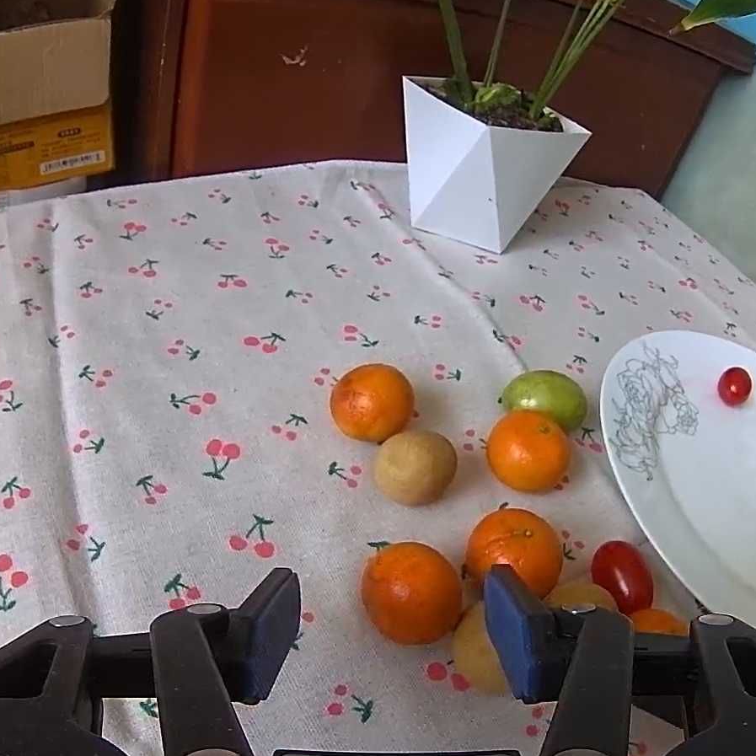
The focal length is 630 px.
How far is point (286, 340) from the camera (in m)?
0.269
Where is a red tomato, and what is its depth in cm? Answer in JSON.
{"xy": [623, 575], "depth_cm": 20.8}
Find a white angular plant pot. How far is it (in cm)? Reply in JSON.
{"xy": [486, 173], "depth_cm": 31.9}
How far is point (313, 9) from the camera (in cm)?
28.9
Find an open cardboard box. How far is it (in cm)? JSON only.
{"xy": [31, 76], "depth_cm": 33.4}
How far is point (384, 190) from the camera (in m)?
0.390
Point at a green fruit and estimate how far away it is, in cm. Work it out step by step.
Pixel: (545, 396)
Endpoints: (508, 383), (588, 411)
Apparent size = √((588 − 508)² + (411 − 383)²) = 85 px
Actual size ≈ 3.6 cm
Distance from the camera = focal length × actual size / apparent size = 630 × 3.6 / 85 = 26.7 cm
